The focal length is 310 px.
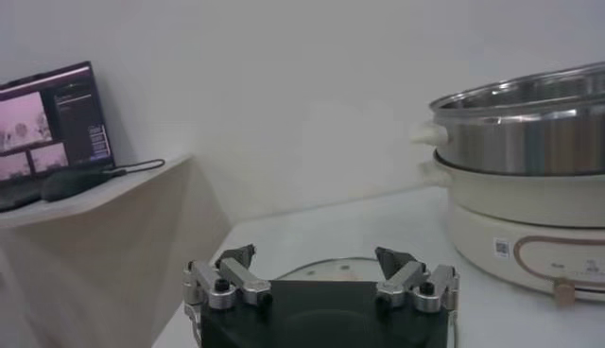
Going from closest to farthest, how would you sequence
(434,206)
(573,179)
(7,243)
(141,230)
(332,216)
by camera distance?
1. (573,179)
2. (434,206)
3. (332,216)
4. (141,230)
5. (7,243)

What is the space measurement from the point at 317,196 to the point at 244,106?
274 millimetres

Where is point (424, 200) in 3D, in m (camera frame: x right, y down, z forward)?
(0.255, 0.054, 0.653)

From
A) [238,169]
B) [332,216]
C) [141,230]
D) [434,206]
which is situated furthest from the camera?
[141,230]

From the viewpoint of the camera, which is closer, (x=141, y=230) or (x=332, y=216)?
(x=332, y=216)

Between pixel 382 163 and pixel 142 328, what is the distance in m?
0.860

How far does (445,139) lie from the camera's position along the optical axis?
0.400m

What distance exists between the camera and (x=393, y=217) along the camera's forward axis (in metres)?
0.619

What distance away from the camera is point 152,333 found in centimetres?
93.3

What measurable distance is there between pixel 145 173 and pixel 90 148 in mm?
269

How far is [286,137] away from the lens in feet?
2.402

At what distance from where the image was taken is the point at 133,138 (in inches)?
30.42

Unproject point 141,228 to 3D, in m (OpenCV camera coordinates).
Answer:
(-0.440, 0.143, 0.837)

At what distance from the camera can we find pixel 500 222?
36.7 cm

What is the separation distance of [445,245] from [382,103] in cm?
33.9

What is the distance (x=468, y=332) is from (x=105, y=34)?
0.896 meters

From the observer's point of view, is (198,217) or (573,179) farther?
(198,217)

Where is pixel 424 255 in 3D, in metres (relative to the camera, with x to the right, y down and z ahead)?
(0.188, 0.125, 0.481)

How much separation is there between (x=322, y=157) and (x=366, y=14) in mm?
318

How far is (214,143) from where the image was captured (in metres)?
0.754

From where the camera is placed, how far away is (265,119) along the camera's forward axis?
72.7cm

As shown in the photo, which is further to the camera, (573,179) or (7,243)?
(7,243)

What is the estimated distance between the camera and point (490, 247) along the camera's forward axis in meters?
0.386
